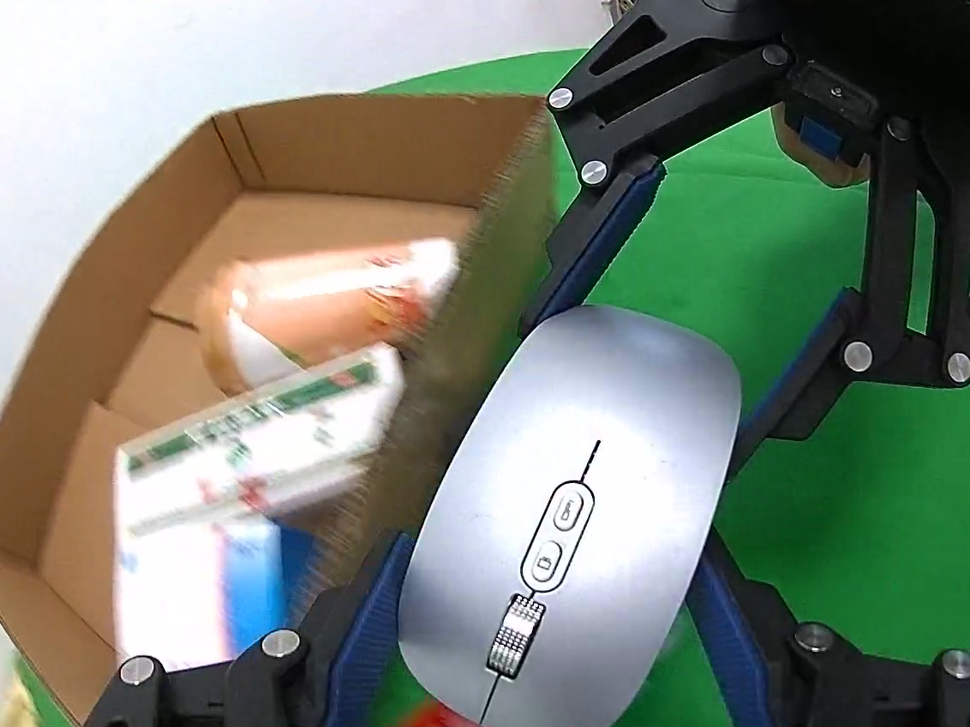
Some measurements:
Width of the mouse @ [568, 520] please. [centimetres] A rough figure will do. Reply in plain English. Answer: That'd be about 6cm.
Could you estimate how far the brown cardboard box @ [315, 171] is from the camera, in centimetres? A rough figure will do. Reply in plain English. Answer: Its depth is about 40cm.
